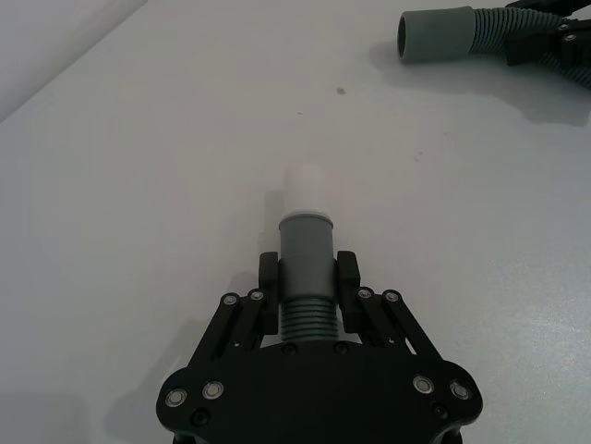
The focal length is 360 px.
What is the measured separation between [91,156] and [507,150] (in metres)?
0.233

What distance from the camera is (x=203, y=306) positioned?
0.527ft

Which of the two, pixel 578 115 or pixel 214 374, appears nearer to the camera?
pixel 214 374

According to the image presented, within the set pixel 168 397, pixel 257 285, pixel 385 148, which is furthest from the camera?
pixel 385 148

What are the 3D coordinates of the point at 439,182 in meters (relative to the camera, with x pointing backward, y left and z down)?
(-0.194, -0.077, -0.022)

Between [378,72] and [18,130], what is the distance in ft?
0.720

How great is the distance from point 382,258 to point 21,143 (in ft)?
0.668

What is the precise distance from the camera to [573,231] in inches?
7.30

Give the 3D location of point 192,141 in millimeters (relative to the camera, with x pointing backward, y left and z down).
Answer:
(-204, 57, -46)

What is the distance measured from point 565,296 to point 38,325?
238 millimetres

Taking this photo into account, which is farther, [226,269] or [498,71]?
[498,71]

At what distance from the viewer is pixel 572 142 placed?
21.4 cm

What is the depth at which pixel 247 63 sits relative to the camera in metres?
0.234

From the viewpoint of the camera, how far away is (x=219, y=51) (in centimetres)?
23.9

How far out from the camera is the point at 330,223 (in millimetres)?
166

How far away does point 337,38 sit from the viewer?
0.822 feet

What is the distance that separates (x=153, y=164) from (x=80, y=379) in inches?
4.26

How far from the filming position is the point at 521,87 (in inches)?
9.46

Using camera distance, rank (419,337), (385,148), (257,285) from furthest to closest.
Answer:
1. (385,148)
2. (257,285)
3. (419,337)

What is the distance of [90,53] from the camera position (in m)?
0.235

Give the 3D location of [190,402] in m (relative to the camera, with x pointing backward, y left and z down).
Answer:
(-0.091, 0.026, 0.045)

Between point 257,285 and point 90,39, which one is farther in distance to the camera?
point 90,39

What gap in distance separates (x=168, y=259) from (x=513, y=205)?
0.178m
